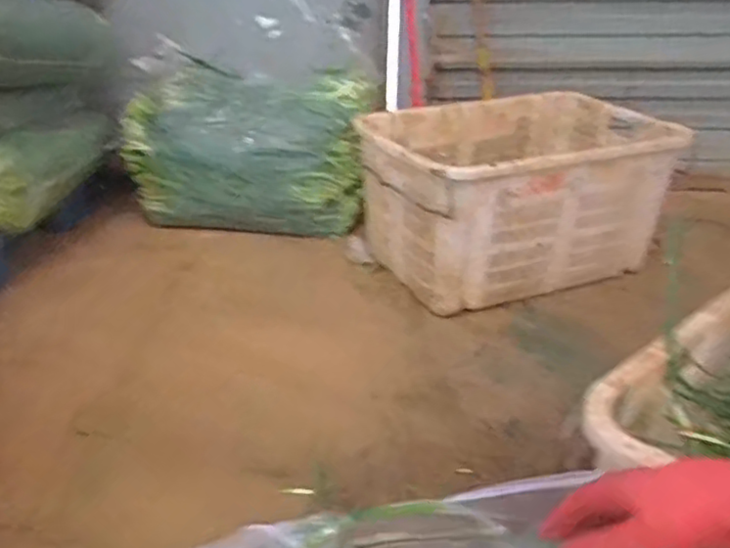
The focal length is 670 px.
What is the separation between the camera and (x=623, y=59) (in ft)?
6.413

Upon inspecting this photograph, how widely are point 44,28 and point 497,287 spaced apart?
1189mm

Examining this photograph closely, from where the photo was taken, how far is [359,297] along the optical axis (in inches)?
57.26

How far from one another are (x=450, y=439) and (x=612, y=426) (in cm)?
50.3

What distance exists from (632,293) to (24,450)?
1.312m

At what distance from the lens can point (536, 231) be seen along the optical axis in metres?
1.414

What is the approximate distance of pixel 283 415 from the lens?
1177 millimetres

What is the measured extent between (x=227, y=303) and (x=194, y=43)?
848mm

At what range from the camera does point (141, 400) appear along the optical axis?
1160 millimetres

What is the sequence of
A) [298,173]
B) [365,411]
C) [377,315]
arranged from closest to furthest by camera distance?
[365,411]
[377,315]
[298,173]

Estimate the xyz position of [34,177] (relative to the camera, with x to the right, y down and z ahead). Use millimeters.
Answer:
(-709, -206, 1436)

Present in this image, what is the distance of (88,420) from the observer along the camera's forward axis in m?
1.123

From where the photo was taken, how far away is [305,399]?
1219mm

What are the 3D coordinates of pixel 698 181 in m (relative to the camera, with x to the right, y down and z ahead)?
(0.963, -0.266, 1.972)

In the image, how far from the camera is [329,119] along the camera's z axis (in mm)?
1682

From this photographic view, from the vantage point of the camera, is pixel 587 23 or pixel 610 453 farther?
pixel 587 23

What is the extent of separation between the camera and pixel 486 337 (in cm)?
136.1

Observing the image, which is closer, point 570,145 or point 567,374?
point 567,374

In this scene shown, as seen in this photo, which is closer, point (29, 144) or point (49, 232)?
point (29, 144)

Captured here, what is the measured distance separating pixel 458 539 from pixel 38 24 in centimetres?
151.0

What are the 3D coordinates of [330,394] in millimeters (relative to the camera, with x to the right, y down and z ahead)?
(-64, 223, 1228)

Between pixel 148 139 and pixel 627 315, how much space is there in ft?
4.065

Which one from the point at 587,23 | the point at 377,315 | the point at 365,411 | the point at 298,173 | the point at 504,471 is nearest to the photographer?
the point at 504,471
